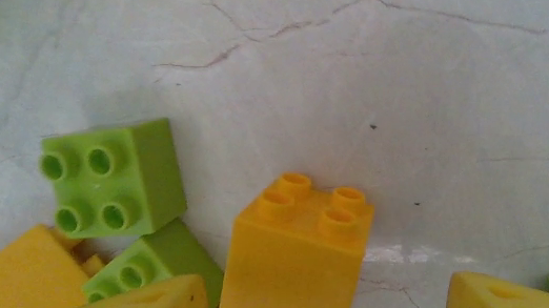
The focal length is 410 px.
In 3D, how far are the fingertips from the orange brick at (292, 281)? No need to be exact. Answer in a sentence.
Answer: The distance from the fingertips to the orange brick at (292, 281) is 1 centimetre.
